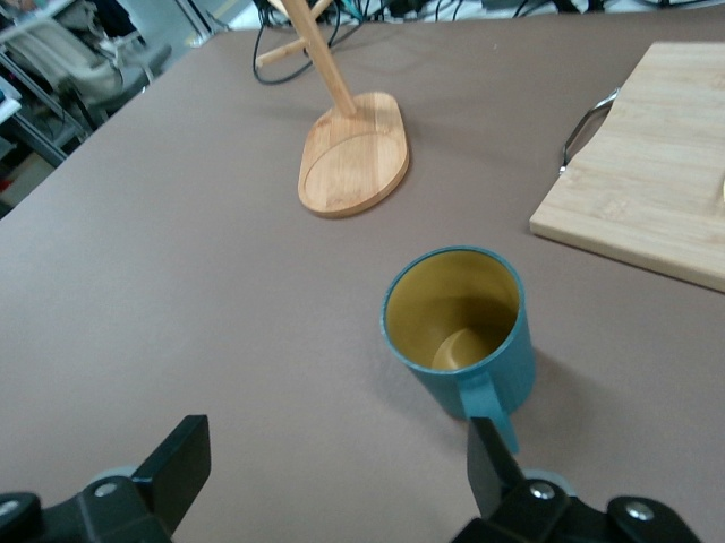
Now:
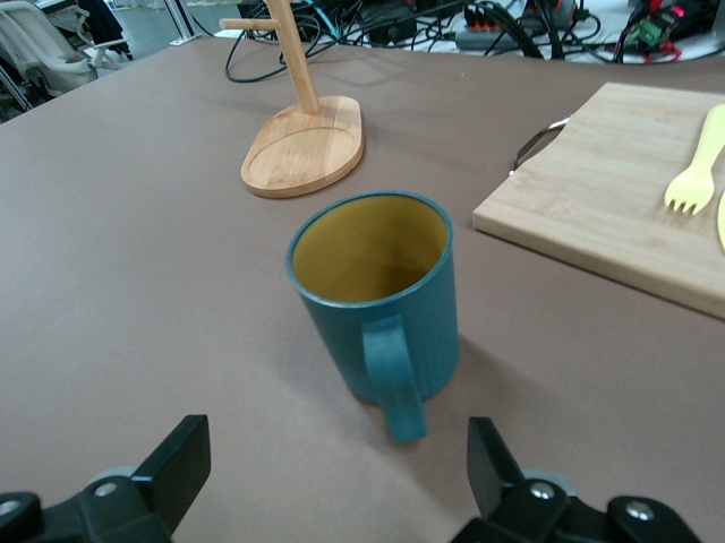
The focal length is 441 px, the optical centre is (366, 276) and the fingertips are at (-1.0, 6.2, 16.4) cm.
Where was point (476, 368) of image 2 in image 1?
[552, 378]
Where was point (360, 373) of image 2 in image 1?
[456, 406]
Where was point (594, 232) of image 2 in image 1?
[652, 233]
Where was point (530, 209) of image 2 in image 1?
[586, 213]
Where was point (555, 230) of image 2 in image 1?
[613, 233]
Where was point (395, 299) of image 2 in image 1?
[484, 364]
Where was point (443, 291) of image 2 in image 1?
[521, 342]
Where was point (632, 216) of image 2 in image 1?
[691, 210]
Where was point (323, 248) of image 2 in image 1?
[405, 301]
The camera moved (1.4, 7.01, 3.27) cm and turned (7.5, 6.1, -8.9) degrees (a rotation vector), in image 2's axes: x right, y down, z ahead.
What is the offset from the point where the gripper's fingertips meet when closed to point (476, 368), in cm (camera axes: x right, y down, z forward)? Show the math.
Same point in image 1: (552, 378)
Lens distortion: small
With the camera's turn undone = (552, 378) rotated by (-7.5, -6.1, 8.9) degrees = (483, 461)
Shift in y = 461 − 368 = 93 px
Pixels from centre = 461 − 276 = 185 px
Depth = (focal length × move down − pixels from centre × move ahead) / shift = (441 × 7.01 − 185 × 3.27) / 93 = (3091.41 − 604.95) / 93 = 2486.46 / 93 = 26.7 cm
Right of the camera = (x − centre x) × depth / focal length = (476 − 366) × 26.7 / 441 = 6.7 cm
Down from the camera = (y − centre y) × depth / focal length = (368 − 276) × 26.7 / 441 = 5.6 cm
Offset = (right, down, depth) − fingertips = (6.7, 5.6, 26.7) − (-1.0, 6.2, 16.4) = (7.7, -0.6, 10.3) cm
If I closed now, would that point be between the fingertips? no
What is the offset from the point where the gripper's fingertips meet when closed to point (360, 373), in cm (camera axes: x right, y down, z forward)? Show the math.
Same point in image 1: (456, 406)
Lens distortion: small
With the camera's turn undone = (456, 406) rotated by (-7.5, -6.1, 8.9) degrees = (385, 479)
Shift in y = 479 − 373 = 106 px
Pixels from centre = 479 − 276 = 203 px
Depth = (focal length × move down − pixels from centre × move ahead) / shift = (441 × 7.01 − 203 × 3.27) / 106 = (3091.41 − 663.81) / 106 = 2427.6 / 106 = 22.9 cm
Right of the camera = (x − centre x) × depth / focal length = (360 − 366) × 22.9 / 441 = -0.3 cm
Down from the camera = (y − centre y) × depth / focal length = (373 − 276) × 22.9 / 441 = 5.0 cm
Offset = (right, down, depth) − fingertips = (-0.3, 5.0, 22.9) − (-1.0, 6.2, 16.4) = (0.7, -1.2, 6.5) cm
If I closed now, would that point be between the fingertips? no
